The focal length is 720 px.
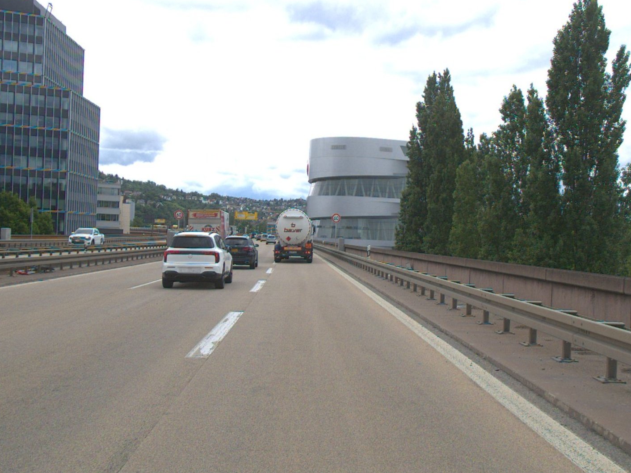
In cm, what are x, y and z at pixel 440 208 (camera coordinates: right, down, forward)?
(1230, -260, 7092)

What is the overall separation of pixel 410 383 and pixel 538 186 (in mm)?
34929

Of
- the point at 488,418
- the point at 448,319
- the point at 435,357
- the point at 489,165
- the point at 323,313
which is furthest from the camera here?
the point at 489,165

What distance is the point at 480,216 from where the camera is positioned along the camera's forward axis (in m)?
51.9

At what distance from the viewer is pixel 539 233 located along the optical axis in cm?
4060

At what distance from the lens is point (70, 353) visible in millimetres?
9436

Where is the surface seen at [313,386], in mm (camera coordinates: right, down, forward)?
(-22, 1518, 7644)

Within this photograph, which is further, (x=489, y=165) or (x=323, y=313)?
(x=489, y=165)

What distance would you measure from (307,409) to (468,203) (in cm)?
5613

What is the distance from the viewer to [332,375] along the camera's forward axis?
825cm

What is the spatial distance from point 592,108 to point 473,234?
71.6 feet

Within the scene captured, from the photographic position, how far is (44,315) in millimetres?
14053

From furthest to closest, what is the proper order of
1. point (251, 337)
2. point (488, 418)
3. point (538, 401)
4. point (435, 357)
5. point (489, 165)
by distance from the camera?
point (489, 165), point (251, 337), point (435, 357), point (538, 401), point (488, 418)

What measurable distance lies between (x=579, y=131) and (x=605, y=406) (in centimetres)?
3615

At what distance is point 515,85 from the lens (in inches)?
2016

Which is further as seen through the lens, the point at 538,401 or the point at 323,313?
the point at 323,313

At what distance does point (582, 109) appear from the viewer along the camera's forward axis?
39.9 m

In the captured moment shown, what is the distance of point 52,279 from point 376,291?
39.5ft

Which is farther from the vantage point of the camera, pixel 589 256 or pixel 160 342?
pixel 589 256

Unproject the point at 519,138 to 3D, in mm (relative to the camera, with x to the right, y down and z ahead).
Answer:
(14444, -6658, 51348)

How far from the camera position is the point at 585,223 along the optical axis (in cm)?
3971

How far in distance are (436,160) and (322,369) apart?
65015 millimetres

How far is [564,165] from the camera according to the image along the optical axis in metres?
39.9
